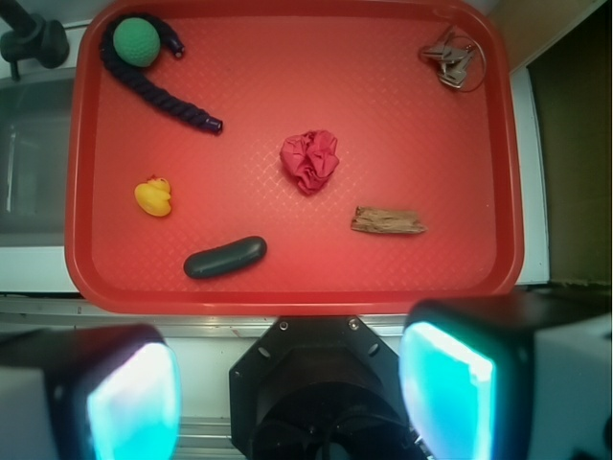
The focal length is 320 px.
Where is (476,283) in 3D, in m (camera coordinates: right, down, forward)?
(0.173, 0.045, 0.287)

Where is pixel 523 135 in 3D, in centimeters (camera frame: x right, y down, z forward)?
(23.6, -10.0, 30.4)

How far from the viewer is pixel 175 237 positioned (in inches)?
10.95

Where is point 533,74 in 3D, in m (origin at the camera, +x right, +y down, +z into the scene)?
(0.252, -0.166, 0.301)

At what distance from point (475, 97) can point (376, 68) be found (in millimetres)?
102

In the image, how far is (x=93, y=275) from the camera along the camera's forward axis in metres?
0.267

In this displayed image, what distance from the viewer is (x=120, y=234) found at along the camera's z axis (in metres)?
0.276

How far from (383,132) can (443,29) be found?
5.18 inches

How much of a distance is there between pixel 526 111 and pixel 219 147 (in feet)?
1.020

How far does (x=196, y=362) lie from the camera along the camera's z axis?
0.276 meters

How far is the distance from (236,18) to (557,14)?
27.8 cm

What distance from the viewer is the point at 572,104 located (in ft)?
0.856

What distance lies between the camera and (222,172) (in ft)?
0.930

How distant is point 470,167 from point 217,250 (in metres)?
0.247

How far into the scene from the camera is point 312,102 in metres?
0.292

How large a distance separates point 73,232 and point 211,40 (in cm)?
21.4

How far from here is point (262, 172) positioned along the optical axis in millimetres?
286

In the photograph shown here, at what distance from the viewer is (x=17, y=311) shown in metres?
0.271
